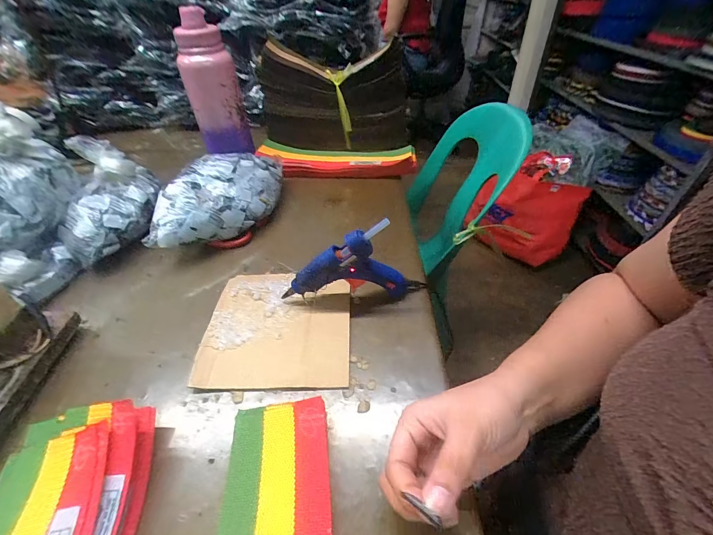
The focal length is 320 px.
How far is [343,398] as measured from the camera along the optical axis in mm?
306

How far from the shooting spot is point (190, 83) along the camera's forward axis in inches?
21.90

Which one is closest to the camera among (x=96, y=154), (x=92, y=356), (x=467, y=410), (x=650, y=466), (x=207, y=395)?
(x=650, y=466)

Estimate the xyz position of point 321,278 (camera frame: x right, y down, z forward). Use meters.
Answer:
(-0.039, 0.012, 0.356)

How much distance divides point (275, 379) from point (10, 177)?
16.60 inches

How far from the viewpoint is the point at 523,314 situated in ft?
4.47

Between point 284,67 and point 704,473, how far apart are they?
733 mm

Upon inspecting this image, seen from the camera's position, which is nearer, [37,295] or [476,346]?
[37,295]

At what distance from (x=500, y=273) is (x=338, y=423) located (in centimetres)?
126.6

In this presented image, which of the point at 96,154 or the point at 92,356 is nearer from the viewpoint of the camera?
the point at 92,356

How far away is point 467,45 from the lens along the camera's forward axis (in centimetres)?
207.4

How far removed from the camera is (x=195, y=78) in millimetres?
549

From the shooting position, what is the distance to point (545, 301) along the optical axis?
4.526ft

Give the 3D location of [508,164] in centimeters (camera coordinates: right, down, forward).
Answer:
(38.6, -26.1, 82.2)

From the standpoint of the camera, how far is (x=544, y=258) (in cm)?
139.4

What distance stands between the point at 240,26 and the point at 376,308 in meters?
0.66

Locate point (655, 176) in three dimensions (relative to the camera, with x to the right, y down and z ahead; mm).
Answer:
(1037, -313, 1119)

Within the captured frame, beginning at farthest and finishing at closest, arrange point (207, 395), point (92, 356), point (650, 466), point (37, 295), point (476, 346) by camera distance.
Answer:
point (476, 346)
point (37, 295)
point (92, 356)
point (207, 395)
point (650, 466)

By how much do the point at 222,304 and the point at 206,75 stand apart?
1.361ft

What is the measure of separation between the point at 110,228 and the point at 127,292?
9.4cm

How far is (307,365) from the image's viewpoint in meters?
0.33

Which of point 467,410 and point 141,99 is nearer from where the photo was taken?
point 467,410

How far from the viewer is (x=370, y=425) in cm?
28.8
